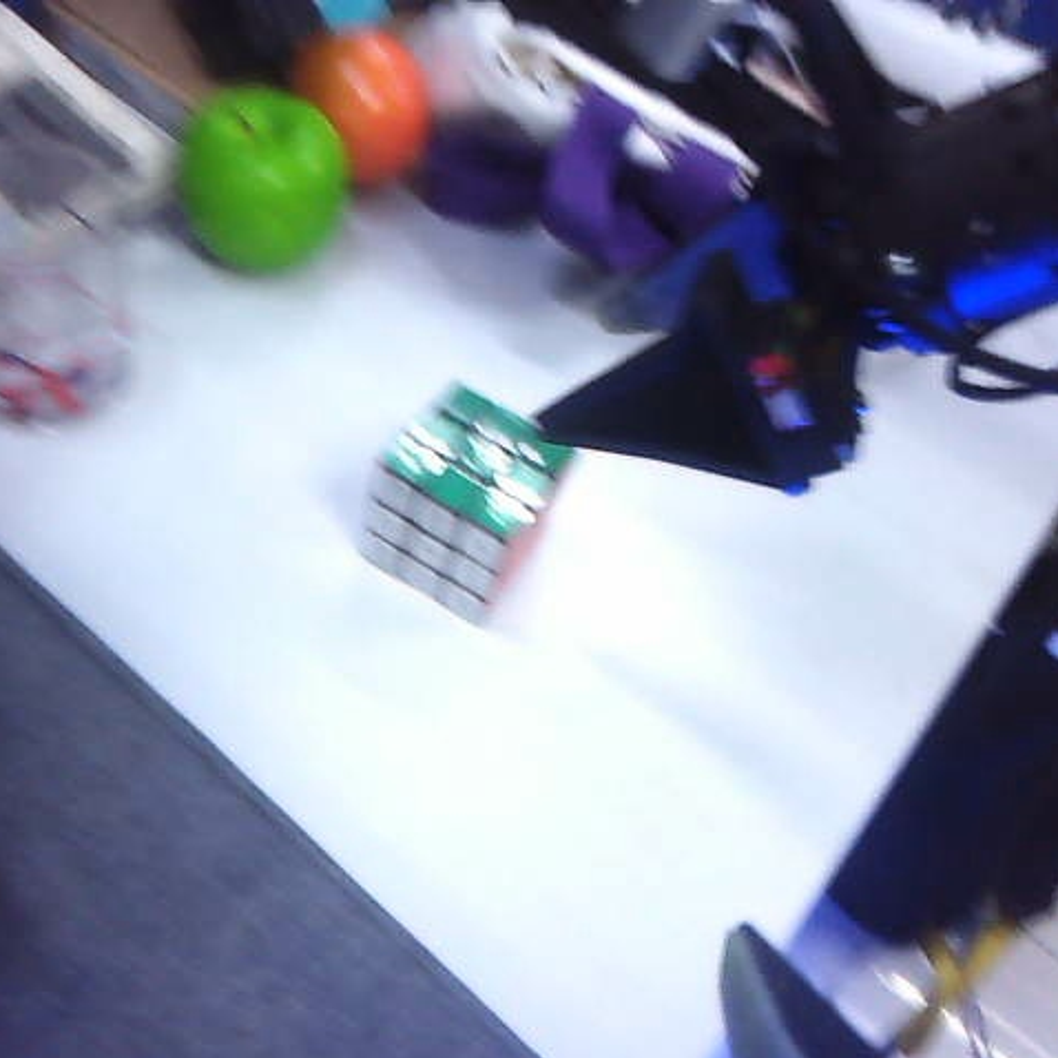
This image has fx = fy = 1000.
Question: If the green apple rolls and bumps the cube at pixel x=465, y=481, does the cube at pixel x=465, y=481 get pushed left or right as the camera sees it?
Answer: right

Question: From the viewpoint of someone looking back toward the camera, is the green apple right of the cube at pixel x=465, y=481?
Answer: yes

